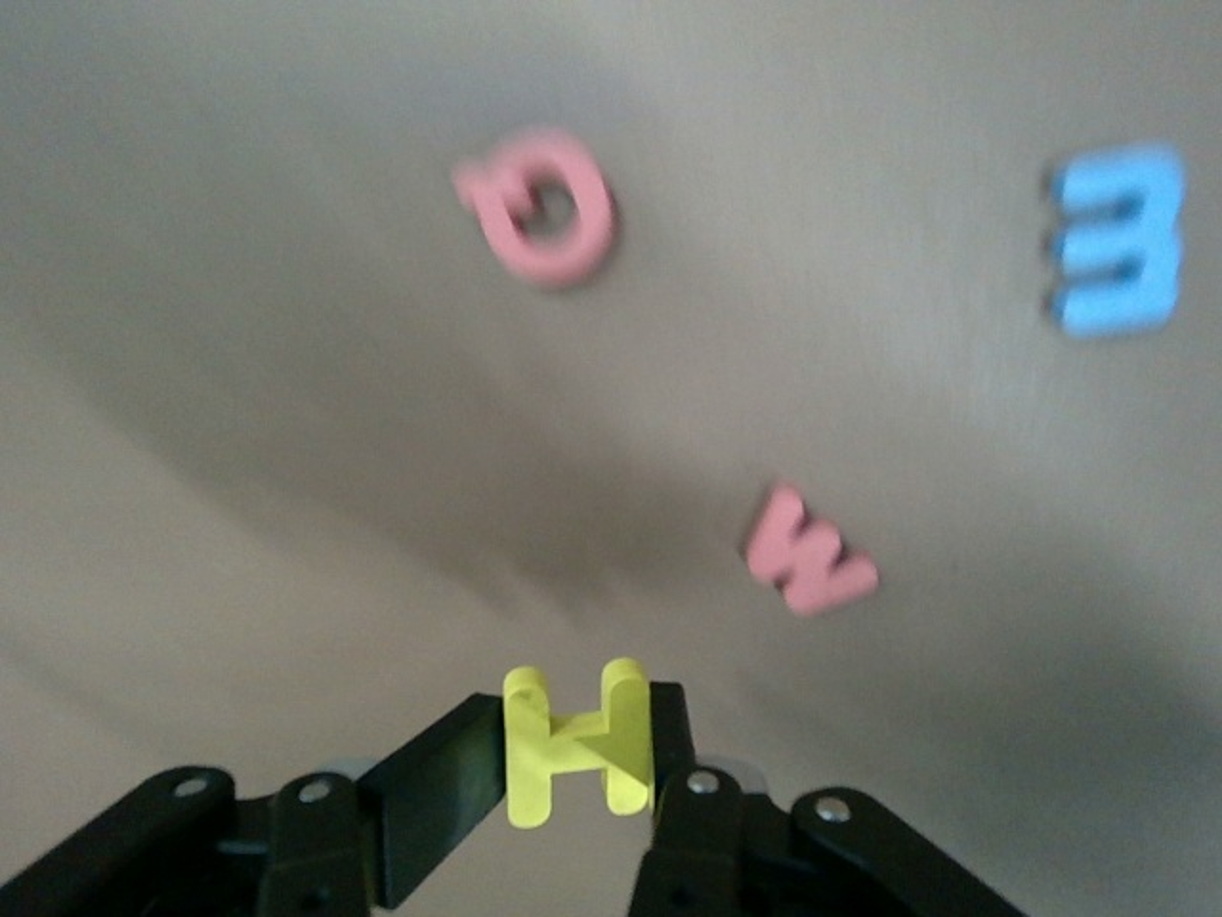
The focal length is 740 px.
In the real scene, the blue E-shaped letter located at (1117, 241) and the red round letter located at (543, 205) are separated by 13.3 centimeters, point to point.
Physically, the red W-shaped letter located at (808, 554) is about 3.4 centimeters in length.
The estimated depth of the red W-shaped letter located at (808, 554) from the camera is 19.7 centimeters.
